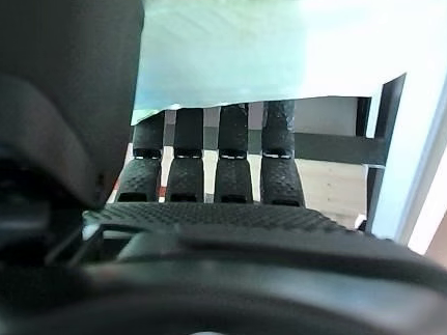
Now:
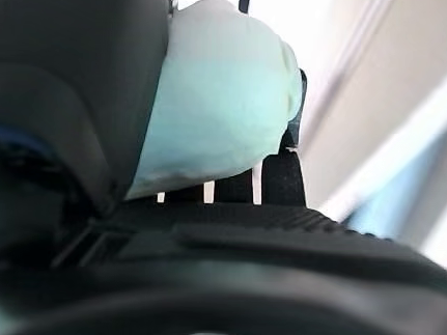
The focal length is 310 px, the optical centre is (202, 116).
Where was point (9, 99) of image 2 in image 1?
on the gripper
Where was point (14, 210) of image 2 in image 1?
on the gripper
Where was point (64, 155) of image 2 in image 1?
on the gripper
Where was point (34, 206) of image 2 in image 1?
on the gripper
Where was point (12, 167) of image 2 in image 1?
on the gripper
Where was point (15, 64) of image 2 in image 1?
on the gripper
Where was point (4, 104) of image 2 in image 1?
on the gripper
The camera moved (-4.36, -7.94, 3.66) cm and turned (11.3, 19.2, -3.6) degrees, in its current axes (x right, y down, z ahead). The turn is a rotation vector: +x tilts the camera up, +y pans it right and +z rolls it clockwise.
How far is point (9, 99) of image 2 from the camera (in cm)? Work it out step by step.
Same point in image 1: it moves with the camera, so can't triangulate
Estimated depth ≈ 5.1 cm
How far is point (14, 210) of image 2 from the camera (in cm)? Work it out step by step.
Same point in image 1: it moves with the camera, so can't triangulate
Estimated depth ≈ 5.4 cm
